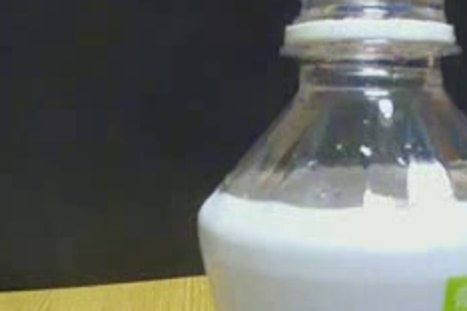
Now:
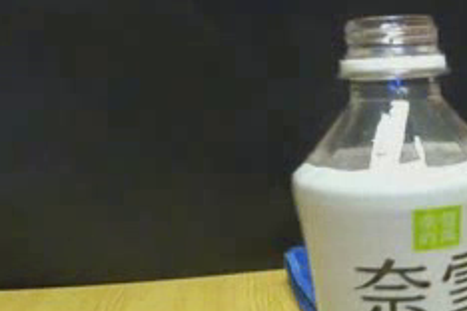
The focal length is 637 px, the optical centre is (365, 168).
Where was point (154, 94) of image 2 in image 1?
[72, 75]
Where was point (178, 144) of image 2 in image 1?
[100, 132]
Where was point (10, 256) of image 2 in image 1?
out of view
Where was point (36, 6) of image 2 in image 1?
out of view
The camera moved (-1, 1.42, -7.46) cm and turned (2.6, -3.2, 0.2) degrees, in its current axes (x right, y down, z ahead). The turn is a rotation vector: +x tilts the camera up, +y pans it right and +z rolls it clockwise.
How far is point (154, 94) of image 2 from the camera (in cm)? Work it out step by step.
Same point in image 1: (72, 75)
Lens distortion: too large to triangulate
Depth ≈ 50.5 cm
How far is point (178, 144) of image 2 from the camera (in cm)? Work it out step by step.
Same point in image 1: (100, 132)
Lens distortion: too large to triangulate
Depth ≈ 51.8 cm
